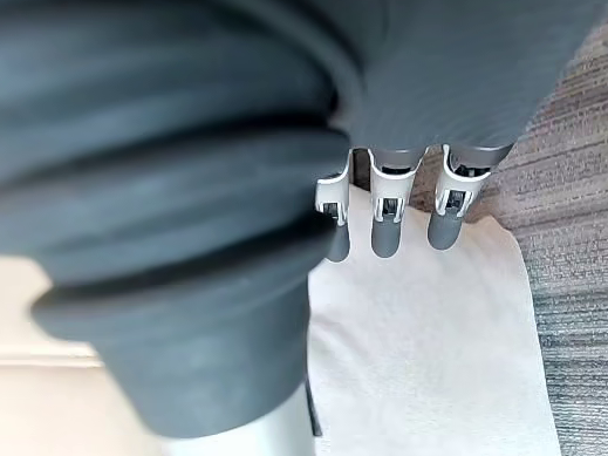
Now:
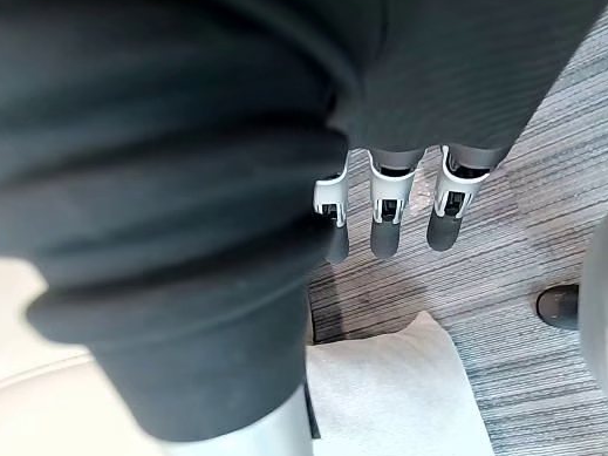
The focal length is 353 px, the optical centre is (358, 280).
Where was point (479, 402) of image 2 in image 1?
[541, 337]
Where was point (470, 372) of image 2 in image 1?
[536, 297]
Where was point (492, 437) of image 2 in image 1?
[549, 383]
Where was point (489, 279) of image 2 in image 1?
[588, 180]
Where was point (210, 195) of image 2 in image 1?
on the gripper
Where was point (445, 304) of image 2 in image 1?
[520, 210]
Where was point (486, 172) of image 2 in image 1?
on the gripper
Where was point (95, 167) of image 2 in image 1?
on the gripper
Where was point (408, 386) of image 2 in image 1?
[448, 269]
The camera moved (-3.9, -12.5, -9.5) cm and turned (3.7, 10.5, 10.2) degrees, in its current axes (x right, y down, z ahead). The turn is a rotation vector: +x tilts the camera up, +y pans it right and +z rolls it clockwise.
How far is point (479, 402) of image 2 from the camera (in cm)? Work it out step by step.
Match in image 1: (541, 337)
Lens distortion: small
Without the rotation = (541, 337) rotated by (-3.7, -10.5, -10.2) degrees = (475, 330)
Disparity in y = 330 - 402 = -72 px
Pixels from centre = 330 - 280 = 50 px
Depth = (focal length * move down - pixels from centre * move ahead) / disparity = (353 * (-12.5) - 50 * (-9.5)) / (-72) = (-4412.5 - (-475)) / (-72) = -3937.5 / (-72) = 54.7 cm
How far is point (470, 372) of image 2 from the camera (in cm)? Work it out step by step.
Match in image 1: (536, 297)
Lens distortion: small
Without the rotation = (536, 297) rotated by (-3.7, -10.5, -10.2) degrees = (464, 294)
Disparity in y = 294 - 372 = -78 px
Pixels from centre = 294 - 280 = 14 px
Depth = (focal length * move down - pixels from centre * move ahead) / disparity = (353 * (-12.5) - 14 * (-9.5)) / (-78) = (-4412.5 - (-133)) / (-78) = -4279.5 / (-78) = 54.9 cm
